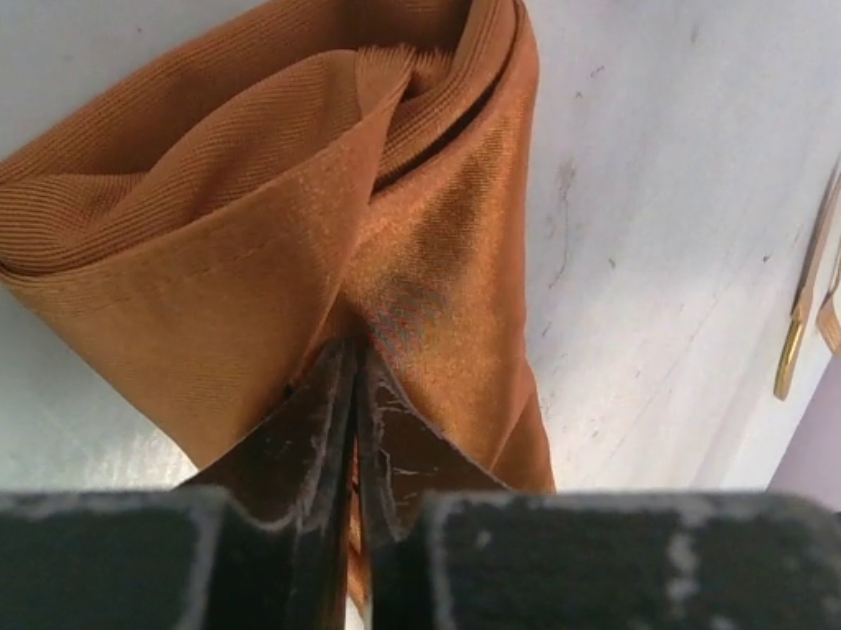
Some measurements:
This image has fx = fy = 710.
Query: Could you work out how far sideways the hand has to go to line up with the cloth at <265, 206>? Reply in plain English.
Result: The sideways correction needed to align the end effector with the cloth at <265, 206> is 12 mm to the left.
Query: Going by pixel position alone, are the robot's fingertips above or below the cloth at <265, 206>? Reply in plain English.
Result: In the picture, the robot's fingertips are below the cloth at <265, 206>.
